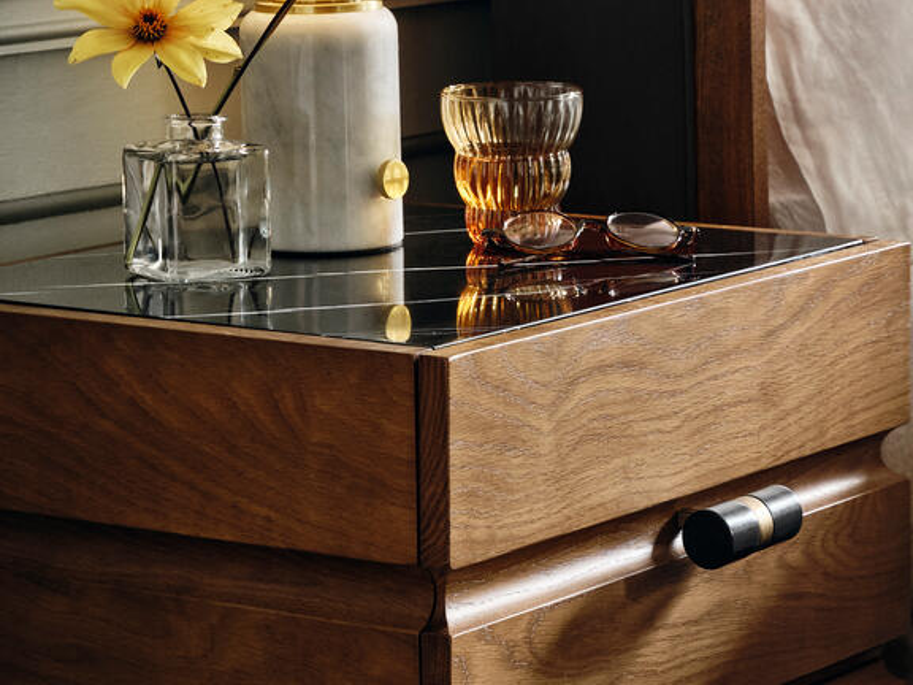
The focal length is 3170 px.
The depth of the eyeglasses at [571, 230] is 1689 millimeters.
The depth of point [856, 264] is 1728 millimeters.
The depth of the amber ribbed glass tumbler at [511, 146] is 1741 millimeters.
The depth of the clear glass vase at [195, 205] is 1637 millimeters.
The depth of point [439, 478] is 1488 millimeters.
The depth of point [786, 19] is 1926 millimeters.
